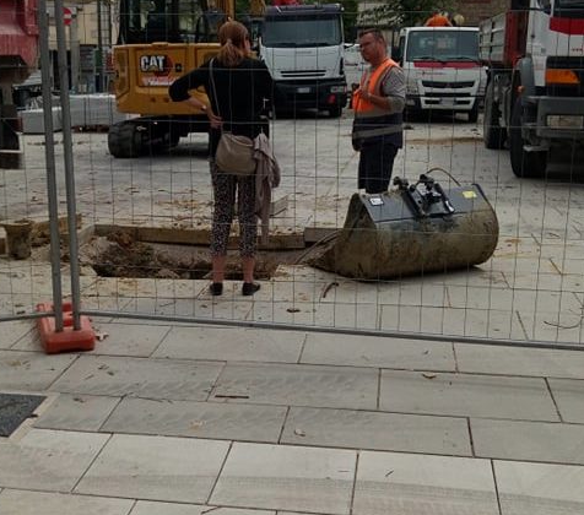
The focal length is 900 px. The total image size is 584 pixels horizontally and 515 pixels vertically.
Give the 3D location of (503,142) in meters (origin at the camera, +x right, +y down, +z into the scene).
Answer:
(3.13, -1.70, 13.38)

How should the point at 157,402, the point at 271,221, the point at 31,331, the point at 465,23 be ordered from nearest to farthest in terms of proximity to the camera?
the point at 157,402, the point at 31,331, the point at 271,221, the point at 465,23

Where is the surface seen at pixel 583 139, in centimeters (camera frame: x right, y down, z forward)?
(265, -108, 826)

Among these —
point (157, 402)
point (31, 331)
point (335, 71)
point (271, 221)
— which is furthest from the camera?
point (335, 71)

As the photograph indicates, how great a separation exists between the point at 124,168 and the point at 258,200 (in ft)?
25.0

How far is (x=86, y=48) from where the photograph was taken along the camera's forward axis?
678cm

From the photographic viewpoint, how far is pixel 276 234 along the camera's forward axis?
8150 mm

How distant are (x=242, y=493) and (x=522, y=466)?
121cm

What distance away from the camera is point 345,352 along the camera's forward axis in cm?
520

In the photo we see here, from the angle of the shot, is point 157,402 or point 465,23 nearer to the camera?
point 157,402

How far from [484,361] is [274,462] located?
170 centimetres

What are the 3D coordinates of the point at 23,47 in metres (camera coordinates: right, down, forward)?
(-2.68, -2.10, 8.76)

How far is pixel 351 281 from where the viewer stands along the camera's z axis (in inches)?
259

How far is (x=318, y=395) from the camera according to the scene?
4.62m

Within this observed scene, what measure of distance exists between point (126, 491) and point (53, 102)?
94.4 inches

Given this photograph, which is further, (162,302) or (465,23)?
(465,23)

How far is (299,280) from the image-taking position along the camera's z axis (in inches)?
263

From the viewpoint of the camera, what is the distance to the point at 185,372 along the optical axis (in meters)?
4.89

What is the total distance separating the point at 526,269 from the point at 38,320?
3.77 m

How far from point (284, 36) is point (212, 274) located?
1257 cm

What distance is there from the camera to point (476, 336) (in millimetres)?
5419

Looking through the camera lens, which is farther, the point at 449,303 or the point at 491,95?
the point at 491,95

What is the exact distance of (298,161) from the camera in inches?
465
